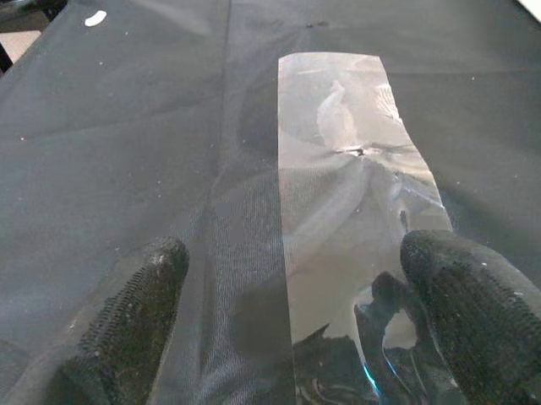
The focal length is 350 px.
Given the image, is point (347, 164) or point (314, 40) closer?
point (347, 164)

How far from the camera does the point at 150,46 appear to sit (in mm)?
237

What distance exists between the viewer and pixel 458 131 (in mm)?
156

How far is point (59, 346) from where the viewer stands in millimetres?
57

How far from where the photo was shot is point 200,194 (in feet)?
0.479

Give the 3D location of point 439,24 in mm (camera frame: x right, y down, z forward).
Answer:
(103, -111, 211)

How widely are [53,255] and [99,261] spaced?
0.020 m

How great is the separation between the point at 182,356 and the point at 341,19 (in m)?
0.218

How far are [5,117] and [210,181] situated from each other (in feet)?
0.467

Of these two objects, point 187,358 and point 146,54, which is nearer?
point 187,358

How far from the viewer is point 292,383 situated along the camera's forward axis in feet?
0.320

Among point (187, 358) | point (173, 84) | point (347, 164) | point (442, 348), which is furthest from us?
point (173, 84)

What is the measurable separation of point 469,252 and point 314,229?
0.056 m

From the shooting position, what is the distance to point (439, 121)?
6.30 inches

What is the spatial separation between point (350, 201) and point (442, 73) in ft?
0.359

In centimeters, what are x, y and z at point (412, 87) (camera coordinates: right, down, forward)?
(7.2, -6.0, 17.7)

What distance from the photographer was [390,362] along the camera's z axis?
8.9cm

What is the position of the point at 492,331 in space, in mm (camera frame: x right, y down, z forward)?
(42, 25, 65)

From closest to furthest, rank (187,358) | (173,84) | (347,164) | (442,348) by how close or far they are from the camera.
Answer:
1. (442,348)
2. (187,358)
3. (347,164)
4. (173,84)

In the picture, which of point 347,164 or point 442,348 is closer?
point 442,348

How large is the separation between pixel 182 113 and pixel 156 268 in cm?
12.0

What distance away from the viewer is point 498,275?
0.223ft

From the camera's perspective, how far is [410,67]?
0.615 ft
